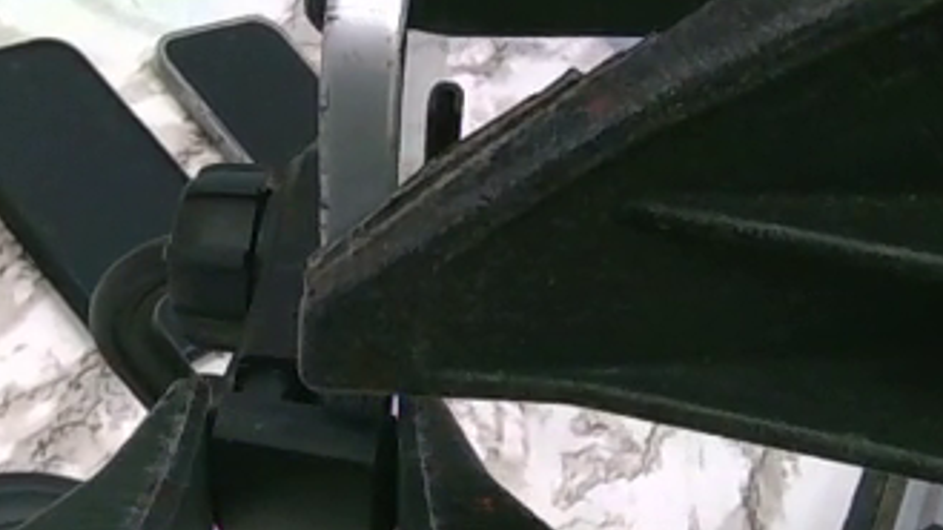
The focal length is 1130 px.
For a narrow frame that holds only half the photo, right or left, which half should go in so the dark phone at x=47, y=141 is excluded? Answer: Right.
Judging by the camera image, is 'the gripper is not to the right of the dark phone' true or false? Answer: False.
